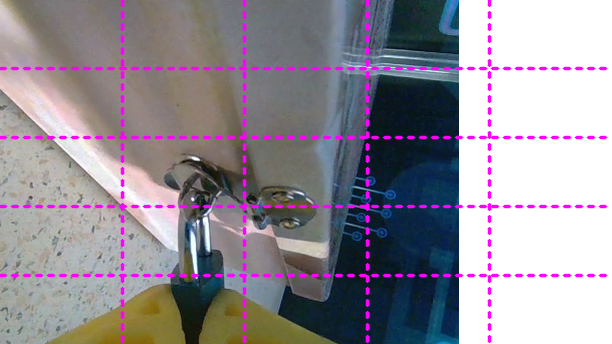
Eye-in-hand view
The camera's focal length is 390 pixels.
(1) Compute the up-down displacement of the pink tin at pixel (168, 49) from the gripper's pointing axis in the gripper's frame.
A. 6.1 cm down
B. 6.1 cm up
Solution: B
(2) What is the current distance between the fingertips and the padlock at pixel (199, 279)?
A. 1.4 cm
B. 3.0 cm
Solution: A
